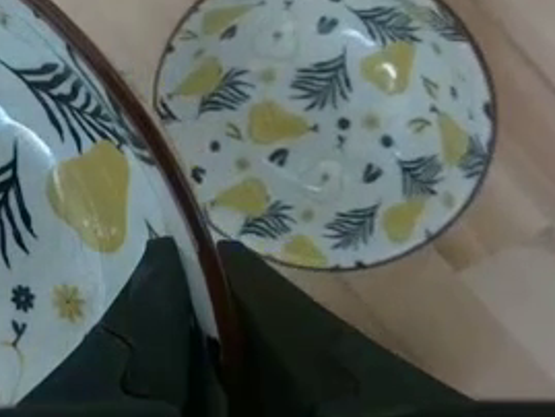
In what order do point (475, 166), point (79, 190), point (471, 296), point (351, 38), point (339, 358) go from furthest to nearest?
point (471, 296) > point (351, 38) > point (475, 166) > point (79, 190) > point (339, 358)

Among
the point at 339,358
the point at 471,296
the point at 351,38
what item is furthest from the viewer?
the point at 471,296

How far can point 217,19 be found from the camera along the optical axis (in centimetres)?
24.2

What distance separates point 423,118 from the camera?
0.898 ft

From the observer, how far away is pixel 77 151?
0.111 metres

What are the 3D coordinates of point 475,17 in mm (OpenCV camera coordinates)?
(73, -72, 267)

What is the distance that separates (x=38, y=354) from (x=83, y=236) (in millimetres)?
28

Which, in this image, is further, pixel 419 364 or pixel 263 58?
pixel 419 364

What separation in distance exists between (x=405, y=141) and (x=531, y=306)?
0.091 m

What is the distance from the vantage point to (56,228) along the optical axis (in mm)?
121

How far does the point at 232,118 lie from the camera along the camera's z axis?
28.6cm

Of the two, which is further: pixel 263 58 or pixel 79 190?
pixel 263 58

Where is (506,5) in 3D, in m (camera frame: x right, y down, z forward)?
(0.082, -0.075, 0.262)

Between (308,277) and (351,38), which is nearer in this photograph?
(351,38)

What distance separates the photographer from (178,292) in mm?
86

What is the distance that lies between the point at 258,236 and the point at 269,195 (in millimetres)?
21

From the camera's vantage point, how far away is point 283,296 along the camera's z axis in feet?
0.285

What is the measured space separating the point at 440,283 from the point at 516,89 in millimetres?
92

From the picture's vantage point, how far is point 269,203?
29.0cm

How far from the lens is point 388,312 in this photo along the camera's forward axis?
1.096 ft

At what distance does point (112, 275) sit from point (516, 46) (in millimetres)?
203

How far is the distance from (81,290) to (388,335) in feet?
0.781

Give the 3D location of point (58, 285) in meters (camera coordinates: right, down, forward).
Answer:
(-0.041, 0.015, 0.124)
